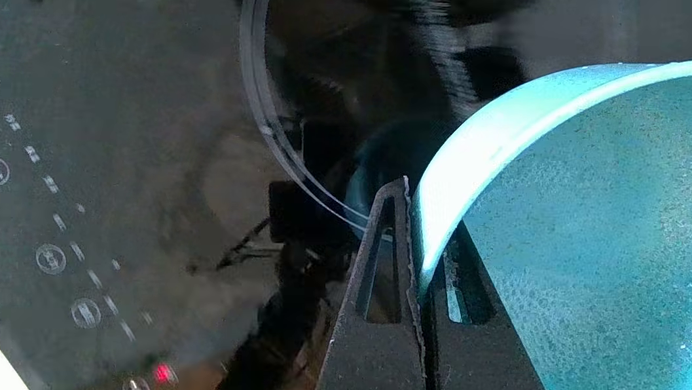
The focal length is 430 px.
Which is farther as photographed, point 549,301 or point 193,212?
point 193,212

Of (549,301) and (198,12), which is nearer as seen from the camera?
(549,301)

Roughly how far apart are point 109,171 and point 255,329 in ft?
0.360

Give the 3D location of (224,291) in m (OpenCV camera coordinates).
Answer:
(-0.065, 0.051, 0.229)

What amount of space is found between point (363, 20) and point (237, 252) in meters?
0.140

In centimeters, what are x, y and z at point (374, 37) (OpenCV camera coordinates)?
(1.5, -8.4, 23.2)

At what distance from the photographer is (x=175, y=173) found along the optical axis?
0.224 m

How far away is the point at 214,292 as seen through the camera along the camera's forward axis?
228 millimetres

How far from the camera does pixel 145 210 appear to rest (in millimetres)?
223

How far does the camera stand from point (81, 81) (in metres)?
0.219

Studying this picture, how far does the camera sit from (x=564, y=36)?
0.243 metres

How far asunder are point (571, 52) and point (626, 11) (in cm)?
4.1

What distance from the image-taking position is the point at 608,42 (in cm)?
24.4

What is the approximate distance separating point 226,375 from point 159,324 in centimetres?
4.5

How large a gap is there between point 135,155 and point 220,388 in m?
0.130

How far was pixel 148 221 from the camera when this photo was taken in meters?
0.224

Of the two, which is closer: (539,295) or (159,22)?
(539,295)

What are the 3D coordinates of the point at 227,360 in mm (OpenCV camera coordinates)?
(-64, 90, 232)

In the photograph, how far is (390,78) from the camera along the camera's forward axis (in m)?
0.235

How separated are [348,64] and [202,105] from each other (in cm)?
7.9

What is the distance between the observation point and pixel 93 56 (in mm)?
220
